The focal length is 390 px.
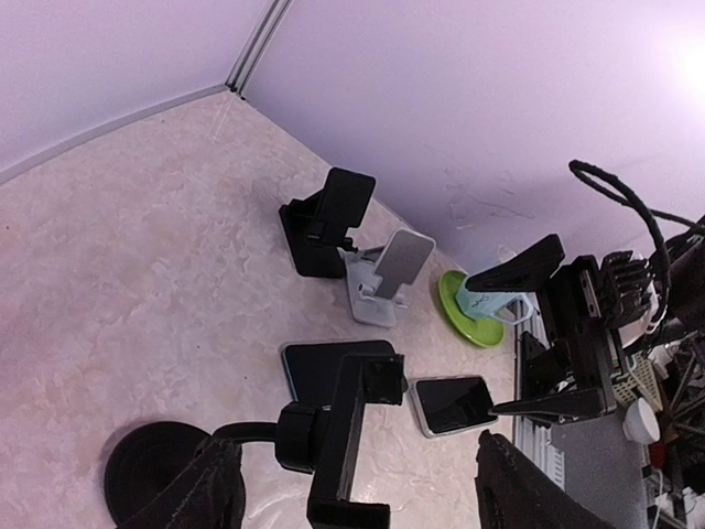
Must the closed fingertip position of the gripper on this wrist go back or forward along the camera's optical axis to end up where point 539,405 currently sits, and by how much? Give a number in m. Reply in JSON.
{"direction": "forward", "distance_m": 0.134}

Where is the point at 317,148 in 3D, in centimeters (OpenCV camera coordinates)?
(-7.2, -23.5, 75.7)

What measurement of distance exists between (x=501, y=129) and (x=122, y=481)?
2.334ft

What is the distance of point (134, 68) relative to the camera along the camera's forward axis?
423mm

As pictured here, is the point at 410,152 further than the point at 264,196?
Yes

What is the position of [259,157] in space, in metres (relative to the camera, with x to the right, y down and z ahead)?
(-0.146, -0.168, 0.577)

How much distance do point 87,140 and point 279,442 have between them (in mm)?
472

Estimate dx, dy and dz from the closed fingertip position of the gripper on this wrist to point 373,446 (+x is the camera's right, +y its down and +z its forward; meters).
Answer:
(0.020, 0.137, 0.278)

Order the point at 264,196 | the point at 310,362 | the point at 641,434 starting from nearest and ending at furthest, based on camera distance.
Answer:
the point at 310,362 < the point at 264,196 < the point at 641,434

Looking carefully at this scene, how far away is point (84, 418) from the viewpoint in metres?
0.236

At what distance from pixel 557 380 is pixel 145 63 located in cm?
80.0

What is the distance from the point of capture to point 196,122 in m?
0.542

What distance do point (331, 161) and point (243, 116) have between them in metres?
0.204

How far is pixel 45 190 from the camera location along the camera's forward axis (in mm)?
324

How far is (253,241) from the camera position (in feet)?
1.512

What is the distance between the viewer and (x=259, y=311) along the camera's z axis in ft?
1.320

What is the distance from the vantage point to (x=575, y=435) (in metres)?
0.582

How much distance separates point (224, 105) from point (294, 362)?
0.474 metres

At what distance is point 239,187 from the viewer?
0.507m

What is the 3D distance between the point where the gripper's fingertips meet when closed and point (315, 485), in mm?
21

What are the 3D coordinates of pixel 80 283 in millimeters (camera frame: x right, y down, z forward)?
(-252, 17, 299)

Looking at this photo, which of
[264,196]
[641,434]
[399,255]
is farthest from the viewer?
[641,434]

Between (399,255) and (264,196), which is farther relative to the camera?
(264,196)

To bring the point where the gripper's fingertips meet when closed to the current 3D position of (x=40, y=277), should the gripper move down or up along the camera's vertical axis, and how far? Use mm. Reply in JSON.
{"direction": "up", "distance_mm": 40}

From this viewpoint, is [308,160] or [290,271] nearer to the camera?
[290,271]

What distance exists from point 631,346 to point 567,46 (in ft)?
1.721

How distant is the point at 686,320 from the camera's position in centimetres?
21.9
